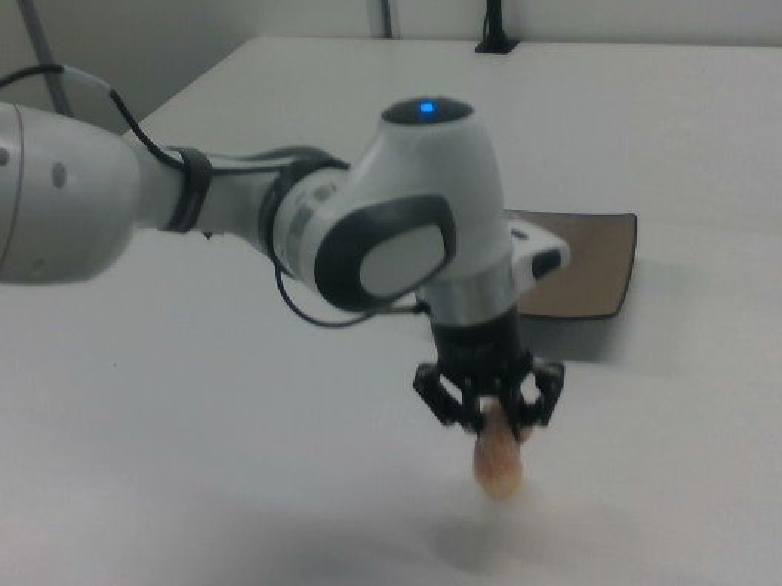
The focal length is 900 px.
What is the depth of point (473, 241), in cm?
68.2
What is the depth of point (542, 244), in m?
0.73
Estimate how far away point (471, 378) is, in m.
0.78
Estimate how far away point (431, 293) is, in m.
0.71
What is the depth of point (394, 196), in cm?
63.7
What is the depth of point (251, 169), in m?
0.71
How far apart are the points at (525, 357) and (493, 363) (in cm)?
3.8
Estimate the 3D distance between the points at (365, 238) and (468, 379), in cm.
22.2
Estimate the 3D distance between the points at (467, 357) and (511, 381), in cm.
6.1
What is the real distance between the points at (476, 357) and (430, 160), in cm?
18.9
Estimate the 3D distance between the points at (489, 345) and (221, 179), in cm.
25.5
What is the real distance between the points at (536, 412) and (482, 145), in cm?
26.4
